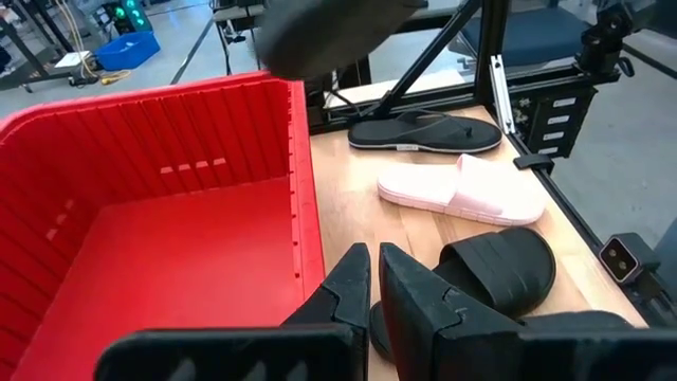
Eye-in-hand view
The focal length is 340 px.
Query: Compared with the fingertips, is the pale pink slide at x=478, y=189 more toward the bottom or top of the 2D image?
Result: top
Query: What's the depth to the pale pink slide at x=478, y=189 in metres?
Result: 0.496
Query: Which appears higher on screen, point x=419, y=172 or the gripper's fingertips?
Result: point x=419, y=172
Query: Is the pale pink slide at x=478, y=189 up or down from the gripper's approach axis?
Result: down
